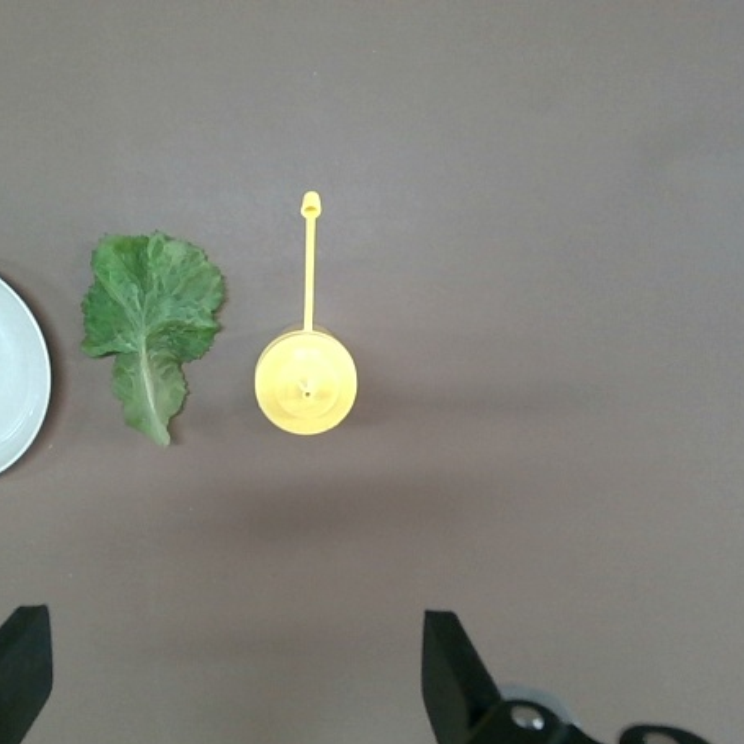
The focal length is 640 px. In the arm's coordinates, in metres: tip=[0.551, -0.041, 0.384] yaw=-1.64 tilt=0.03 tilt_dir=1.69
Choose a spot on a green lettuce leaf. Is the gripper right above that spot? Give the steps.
Green lettuce leaf: pixel (152, 301)
Going straight down, the gripper lands at: (283, 409)
Error right in the image ≈ -0.106 m
Error up in the image ≈ 0.093 m
Image right, in the arm's axes = (cos(yaw), sin(yaw)) = (cos(-1.64), sin(-1.64)) = (-0.069, -0.998)
Image up, in the arm's axes = (-sin(yaw), cos(yaw)) = (0.998, -0.069)
Move = error right × image right + error up × image up = -0.106 × (-0.069, -0.998) + 0.093 × (0.998, -0.069) = (0.100, 0.099) m
New position = tip + move = (0.551, -0.041) + (0.100, 0.099) = (0.651, 0.058) m
Length of the move = √(0.100² + 0.099²) = 0.141 m
Lined up (within 0.02 m)? 0.141 ≥ 0.02, so no
